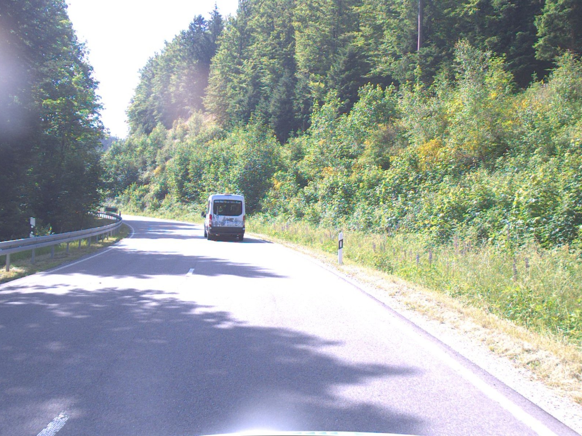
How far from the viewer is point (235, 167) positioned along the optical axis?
199 ft

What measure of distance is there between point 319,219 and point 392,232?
13.9 metres

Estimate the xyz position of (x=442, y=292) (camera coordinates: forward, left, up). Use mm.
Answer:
(13004, -3348, -1570)

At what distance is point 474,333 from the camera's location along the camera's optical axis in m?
7.81

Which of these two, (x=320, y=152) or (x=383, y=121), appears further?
(x=320, y=152)

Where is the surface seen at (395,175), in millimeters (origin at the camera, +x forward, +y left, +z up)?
(31874, -5644, 2212)

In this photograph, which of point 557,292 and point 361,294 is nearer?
point 557,292

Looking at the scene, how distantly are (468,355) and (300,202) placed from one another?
40.6m

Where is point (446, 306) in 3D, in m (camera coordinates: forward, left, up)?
(10.05, -2.66, -1.43)

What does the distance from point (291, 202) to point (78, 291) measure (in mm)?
37052

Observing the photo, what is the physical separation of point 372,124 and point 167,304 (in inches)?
1384

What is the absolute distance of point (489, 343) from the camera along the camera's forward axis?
284 inches

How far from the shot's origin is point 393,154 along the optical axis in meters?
36.8

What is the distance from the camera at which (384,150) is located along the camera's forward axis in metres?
37.7

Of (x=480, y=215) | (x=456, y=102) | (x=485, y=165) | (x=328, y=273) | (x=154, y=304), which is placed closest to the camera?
(x=154, y=304)

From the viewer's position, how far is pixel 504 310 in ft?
33.6

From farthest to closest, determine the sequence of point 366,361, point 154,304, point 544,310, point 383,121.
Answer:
point 383,121 → point 154,304 → point 544,310 → point 366,361

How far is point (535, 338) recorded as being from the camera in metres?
8.13

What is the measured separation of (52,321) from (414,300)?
6080 millimetres

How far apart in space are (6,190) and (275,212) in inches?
1195

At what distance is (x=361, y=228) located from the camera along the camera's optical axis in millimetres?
29373

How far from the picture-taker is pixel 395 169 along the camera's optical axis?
31.9 meters

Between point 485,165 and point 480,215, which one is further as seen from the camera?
point 485,165
